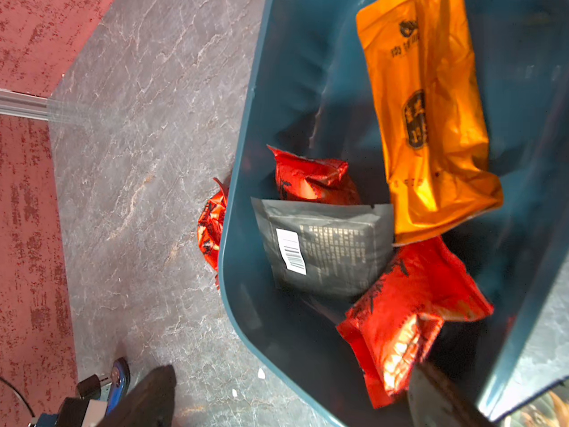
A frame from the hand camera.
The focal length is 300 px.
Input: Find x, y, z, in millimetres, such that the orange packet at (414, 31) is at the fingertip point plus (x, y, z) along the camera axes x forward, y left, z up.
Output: (60, -65, 138)
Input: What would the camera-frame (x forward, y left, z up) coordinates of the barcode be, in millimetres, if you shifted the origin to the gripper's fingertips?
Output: (103, 0, 34)
